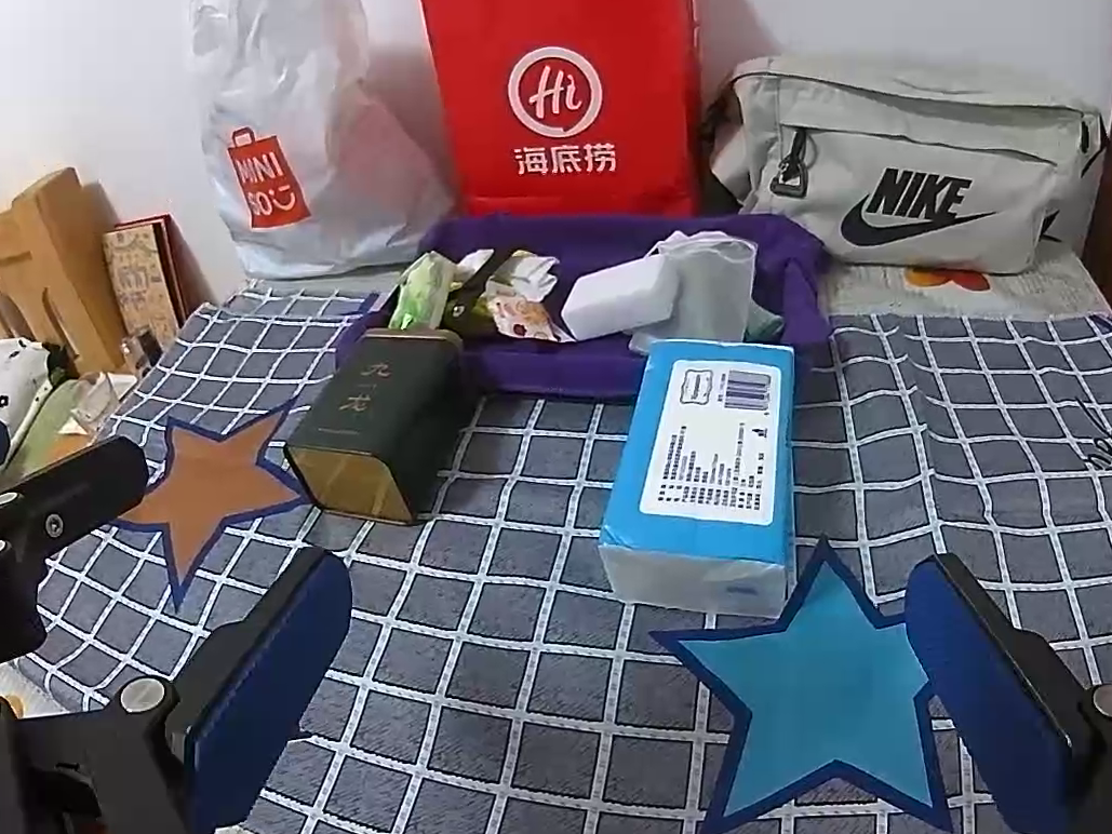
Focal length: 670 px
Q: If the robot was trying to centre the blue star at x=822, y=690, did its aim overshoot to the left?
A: Yes
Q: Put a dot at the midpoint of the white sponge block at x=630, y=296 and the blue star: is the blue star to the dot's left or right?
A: Right
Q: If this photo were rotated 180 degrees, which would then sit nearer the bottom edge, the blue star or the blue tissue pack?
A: The blue tissue pack
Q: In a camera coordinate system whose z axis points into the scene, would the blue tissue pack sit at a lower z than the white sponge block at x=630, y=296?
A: Yes
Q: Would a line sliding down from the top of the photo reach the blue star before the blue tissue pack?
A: No
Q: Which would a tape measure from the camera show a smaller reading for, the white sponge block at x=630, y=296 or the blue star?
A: The blue star
